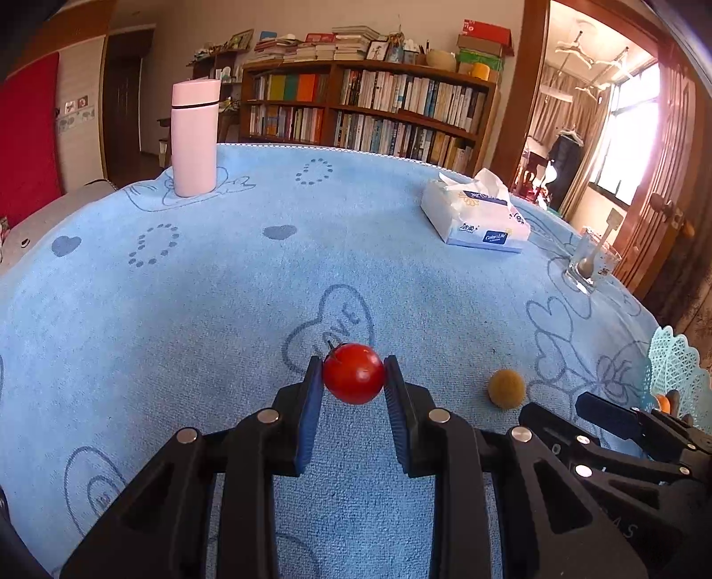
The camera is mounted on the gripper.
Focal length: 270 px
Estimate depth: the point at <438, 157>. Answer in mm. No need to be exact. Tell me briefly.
Approximately 1112 mm.

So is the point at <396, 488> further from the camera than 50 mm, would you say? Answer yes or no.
Yes.

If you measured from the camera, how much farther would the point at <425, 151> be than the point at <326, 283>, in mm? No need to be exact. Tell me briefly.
My estimate is 930 mm.

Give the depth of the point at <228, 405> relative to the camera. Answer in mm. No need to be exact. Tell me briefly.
129 mm from the camera.

